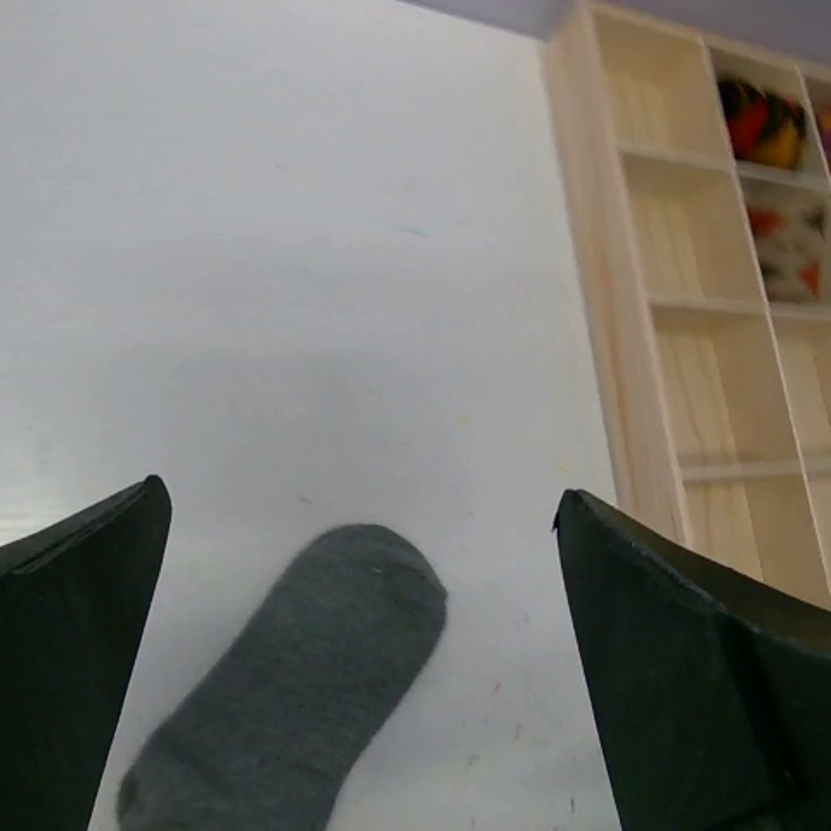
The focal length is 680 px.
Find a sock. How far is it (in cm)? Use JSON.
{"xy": [258, 748], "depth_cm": 31.5}
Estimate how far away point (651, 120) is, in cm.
51.6
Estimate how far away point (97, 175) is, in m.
0.35
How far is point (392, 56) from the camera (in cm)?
44.7
